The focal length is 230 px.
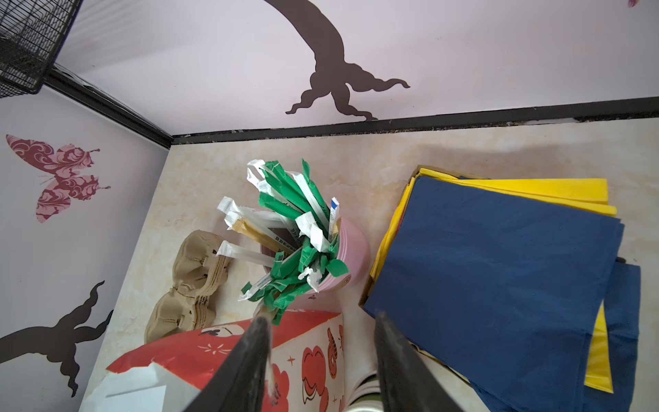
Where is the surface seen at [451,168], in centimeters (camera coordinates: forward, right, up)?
(36.8, 20.9, 4.1)

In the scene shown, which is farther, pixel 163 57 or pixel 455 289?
pixel 163 57

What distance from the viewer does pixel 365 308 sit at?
0.302 m

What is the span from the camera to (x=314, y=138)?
491 mm

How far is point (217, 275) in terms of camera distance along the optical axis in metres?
0.419

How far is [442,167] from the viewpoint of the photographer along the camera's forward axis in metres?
0.373

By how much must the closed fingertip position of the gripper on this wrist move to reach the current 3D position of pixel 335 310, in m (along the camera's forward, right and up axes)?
(0.279, 0.025, -0.124)

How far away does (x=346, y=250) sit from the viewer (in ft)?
0.862

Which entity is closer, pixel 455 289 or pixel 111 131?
pixel 455 289

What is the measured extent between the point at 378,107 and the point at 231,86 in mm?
299

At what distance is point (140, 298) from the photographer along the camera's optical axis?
55.3cm

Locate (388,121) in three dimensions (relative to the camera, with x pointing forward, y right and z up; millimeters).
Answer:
(455, 134, 137)

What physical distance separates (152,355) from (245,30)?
0.392 m

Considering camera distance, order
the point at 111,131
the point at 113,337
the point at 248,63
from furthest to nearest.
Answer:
the point at 111,131 > the point at 113,337 > the point at 248,63

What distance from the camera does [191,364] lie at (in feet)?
0.518

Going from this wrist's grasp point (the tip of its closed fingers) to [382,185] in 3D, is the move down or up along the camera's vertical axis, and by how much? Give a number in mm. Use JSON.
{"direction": "up", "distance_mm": 66}

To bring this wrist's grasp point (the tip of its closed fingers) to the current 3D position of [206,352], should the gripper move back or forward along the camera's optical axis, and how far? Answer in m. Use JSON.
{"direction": "forward", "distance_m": 0.078}

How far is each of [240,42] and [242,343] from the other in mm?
420

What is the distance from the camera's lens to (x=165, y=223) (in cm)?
59.8

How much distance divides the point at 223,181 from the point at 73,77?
0.394 metres

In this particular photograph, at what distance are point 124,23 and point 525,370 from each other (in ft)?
2.262

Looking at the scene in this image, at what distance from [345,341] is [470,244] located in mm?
224

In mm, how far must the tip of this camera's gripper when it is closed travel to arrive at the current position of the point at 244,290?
134

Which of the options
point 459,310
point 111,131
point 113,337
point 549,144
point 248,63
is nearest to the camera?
point 459,310

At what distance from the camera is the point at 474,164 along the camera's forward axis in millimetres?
356

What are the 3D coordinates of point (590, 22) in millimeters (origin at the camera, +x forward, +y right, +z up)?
(268, 315, 187)

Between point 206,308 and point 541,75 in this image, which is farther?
point 206,308
